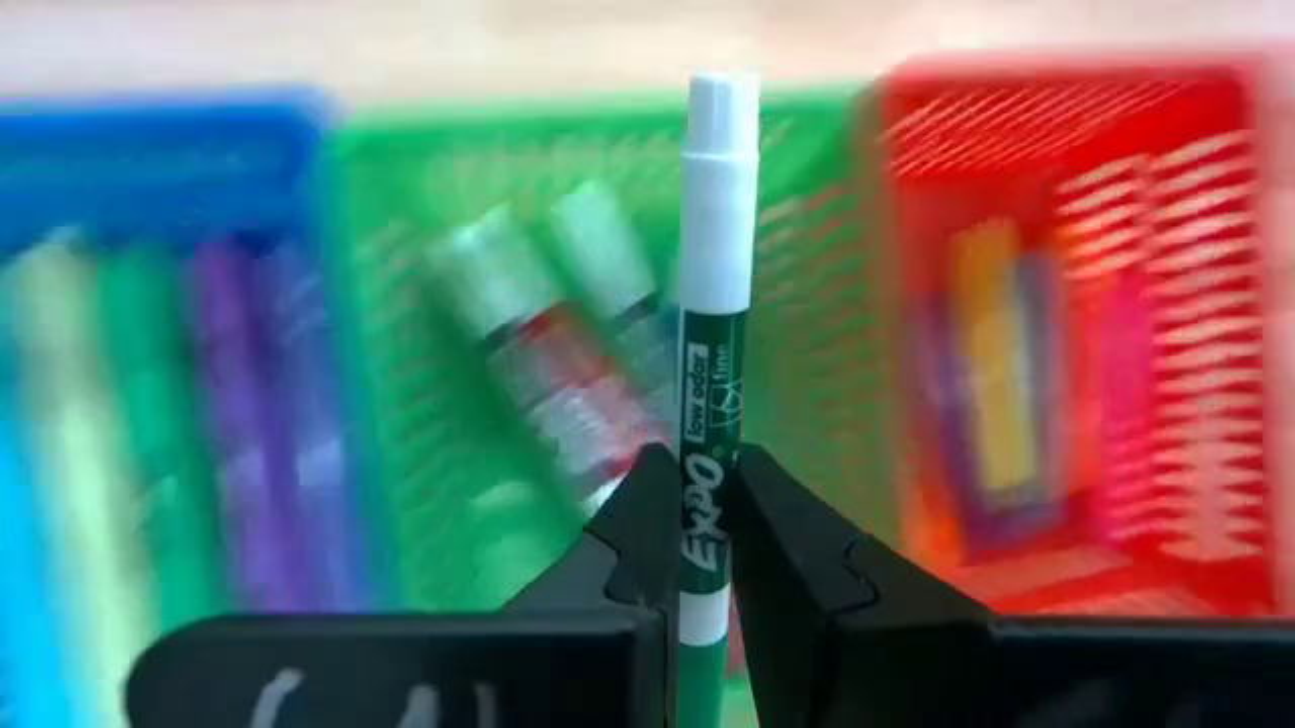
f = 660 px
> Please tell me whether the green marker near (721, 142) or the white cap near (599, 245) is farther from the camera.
The white cap.
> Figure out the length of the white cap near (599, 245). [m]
0.031m.
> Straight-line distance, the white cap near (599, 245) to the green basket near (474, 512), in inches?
3.1in.
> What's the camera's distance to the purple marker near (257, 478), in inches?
6.2in.
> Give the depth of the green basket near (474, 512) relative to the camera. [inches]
7.1in.
